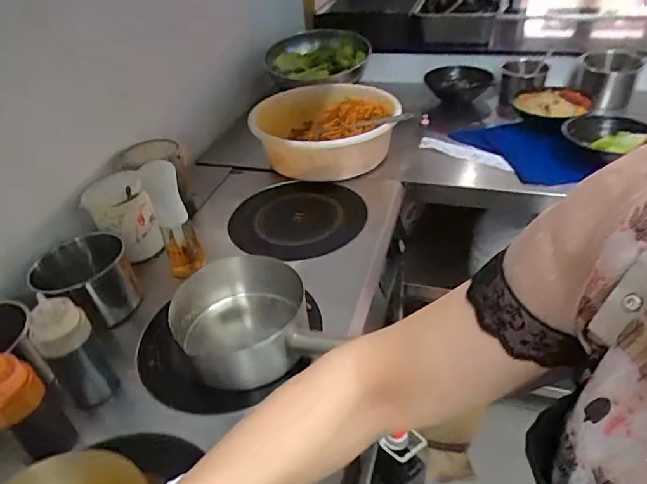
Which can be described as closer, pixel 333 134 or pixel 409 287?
pixel 333 134

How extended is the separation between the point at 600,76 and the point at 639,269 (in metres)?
1.251

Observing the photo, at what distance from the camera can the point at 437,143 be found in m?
1.151

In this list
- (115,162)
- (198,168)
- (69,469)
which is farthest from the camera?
(198,168)

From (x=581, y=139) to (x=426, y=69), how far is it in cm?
48.1

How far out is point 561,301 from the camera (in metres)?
0.266

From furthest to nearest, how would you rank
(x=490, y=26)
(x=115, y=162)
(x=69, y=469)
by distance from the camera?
(x=490, y=26) > (x=115, y=162) > (x=69, y=469)

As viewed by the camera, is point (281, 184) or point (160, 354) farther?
point (281, 184)

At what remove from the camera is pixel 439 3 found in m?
1.597

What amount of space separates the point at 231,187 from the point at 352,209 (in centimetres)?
29.0

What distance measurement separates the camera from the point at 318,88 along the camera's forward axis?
4.015ft

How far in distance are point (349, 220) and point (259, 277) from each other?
0.786 feet

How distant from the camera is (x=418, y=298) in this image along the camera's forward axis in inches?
52.03

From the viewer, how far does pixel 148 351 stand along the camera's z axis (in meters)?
0.752

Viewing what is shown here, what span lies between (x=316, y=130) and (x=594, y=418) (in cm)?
109.5

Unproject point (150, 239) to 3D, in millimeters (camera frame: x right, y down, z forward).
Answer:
(-323, -5, 899)

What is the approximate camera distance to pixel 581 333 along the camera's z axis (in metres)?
0.268

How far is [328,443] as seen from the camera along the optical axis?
1.091ft

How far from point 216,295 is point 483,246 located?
0.765 metres

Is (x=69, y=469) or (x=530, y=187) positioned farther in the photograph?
(x=530, y=187)

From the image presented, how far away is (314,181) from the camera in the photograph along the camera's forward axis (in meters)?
1.026

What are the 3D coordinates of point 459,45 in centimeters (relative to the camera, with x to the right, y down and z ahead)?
(39.7, -57.3, 141.0)

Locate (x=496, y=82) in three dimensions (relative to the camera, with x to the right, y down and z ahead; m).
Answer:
(0.480, -0.442, 1.337)
